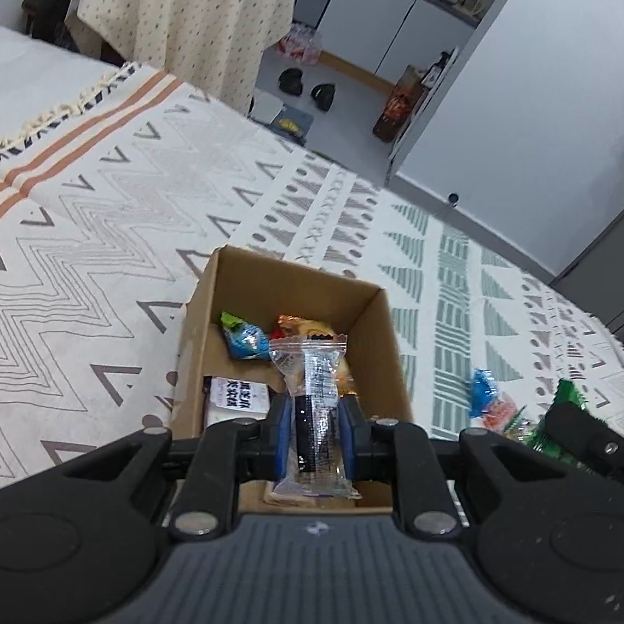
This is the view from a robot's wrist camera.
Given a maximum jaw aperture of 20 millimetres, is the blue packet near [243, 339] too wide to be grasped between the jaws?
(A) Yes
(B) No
A
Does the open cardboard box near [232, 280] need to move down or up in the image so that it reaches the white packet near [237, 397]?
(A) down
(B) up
A
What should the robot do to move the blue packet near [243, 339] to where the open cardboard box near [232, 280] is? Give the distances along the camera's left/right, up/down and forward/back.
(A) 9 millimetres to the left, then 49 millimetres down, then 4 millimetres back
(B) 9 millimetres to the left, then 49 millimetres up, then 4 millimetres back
B
